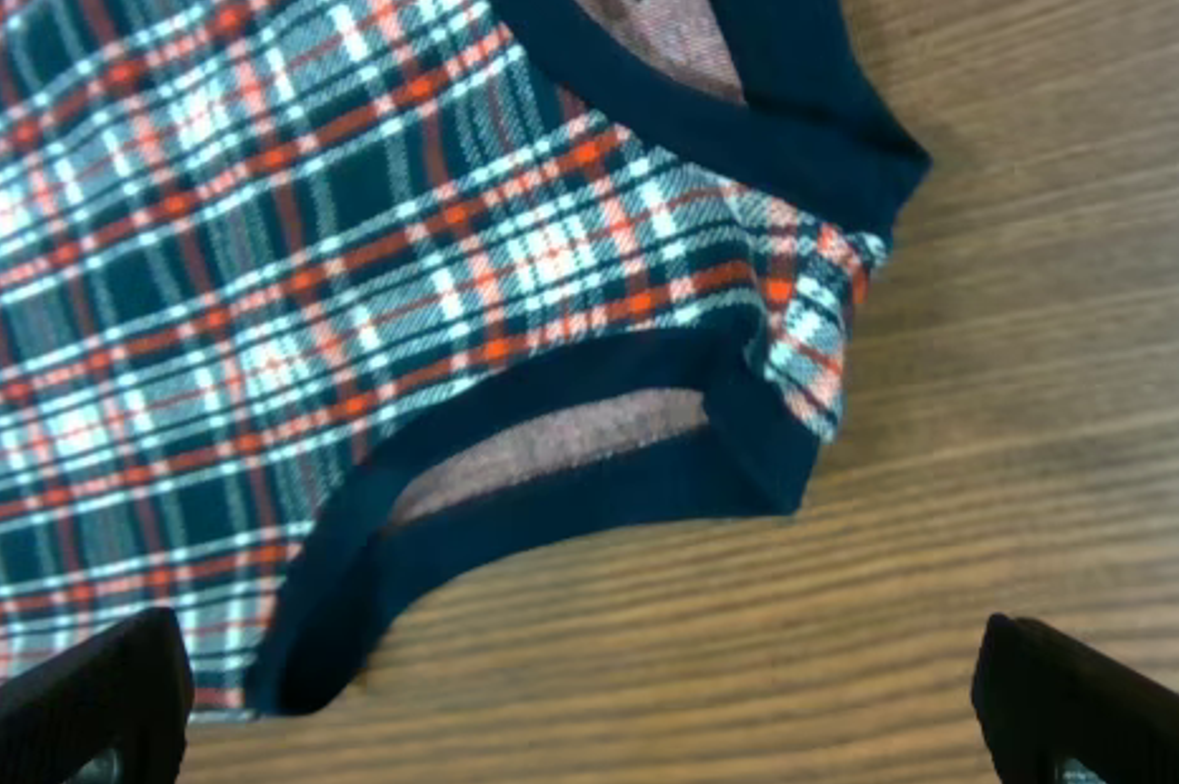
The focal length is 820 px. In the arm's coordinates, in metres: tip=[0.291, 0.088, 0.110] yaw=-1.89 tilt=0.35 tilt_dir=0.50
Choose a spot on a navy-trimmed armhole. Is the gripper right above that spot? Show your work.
Navy-trimmed armhole: at (691, 484)
Spot straight below the gripper: (711, 430)
Gap right in the image ~ -0.007 m
Gap up in the image ~ -0.020 m
Image right, in the arm's axes = (cos(yaw), sin(yaw)) = (cos(-1.89), sin(-1.89)) = (-0.314, -0.949)
Image up, in the arm's axes = (-sin(yaw), cos(yaw)) = (0.949, -0.314)
Move = gap right * image right + gap up * image up = -0.007 * (-0.314, -0.949) + (-0.020) * (0.949, -0.314) = (-0.017, 0.013) m
Target = tip + move = (0.291, 0.088) + (-0.017, 0.013) = (0.274, 0.101) m
Distance to move = sqrt((-0.017)**2 + 0.013**2) = 0.021 m
Lined up (within 0.02 m)? 0.021 >= 0.02, so no
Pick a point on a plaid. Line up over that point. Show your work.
Plaid: at (218, 201)
Spot straight below the gripper: (711, 430)
Gap right in the image ~ -0.148 m
Gap up in the image ~ 0.050 m
Image right, in the arm's axes = (cos(yaw), sin(yaw)) = (cos(-1.89), sin(-1.89)) = (-0.314, -0.949)
Image up, in the arm's axes = (-sin(yaw), cos(yaw)) = (0.949, -0.314)
Move = gap right * image right + gap up * image up = -0.148 * (-0.314, -0.949) + 0.050 * (0.949, -0.314) = (0.094, 0.125) m
Target = tip + move = (0.291, 0.088) + (0.094, 0.125) = (0.385, 0.213) m
Distance to move = sqrt(0.094**2 + 0.125**2) = 0.156 m
Lined up to begin with (within 0.02 m)? 0.156 >= 0.02, so no
